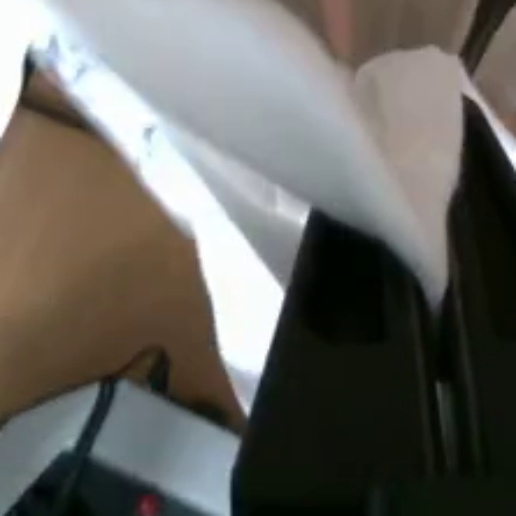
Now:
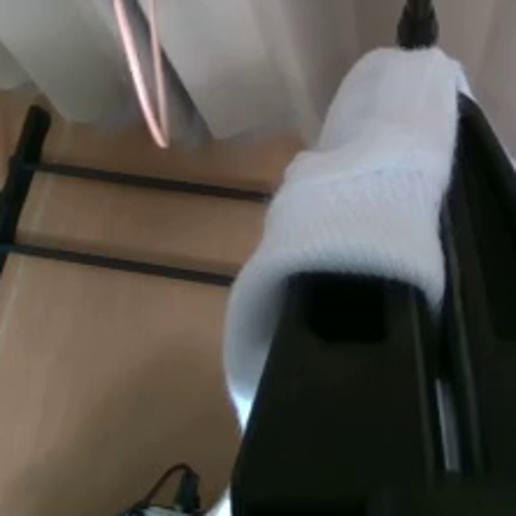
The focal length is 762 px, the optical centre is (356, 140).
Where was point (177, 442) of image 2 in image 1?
[154, 322]
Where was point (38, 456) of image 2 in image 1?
[16, 308]
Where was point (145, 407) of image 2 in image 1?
[127, 283]
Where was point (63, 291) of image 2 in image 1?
[66, 155]
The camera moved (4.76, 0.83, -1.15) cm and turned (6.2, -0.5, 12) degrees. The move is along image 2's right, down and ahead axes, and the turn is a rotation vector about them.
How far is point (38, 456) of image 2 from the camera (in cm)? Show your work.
Match in image 1: (16, 308)
Lens distortion: small
With the camera's turn undone = (16, 308) rotated by (-6.2, 0.5, -12) degrees = (64, 465)
Disparity in x = 64 - 38 = 26 px
Pixels from centre = 64 - 356 = -292 px
Depth = (focal length * move right - pixels from centre * move ahead) / disparity = (762 * 4.76 - (-292) * (-1.15)) / 26 = (3627.12 - 335.8) / 26 = 3291.32 / 26 = 126.6 cm
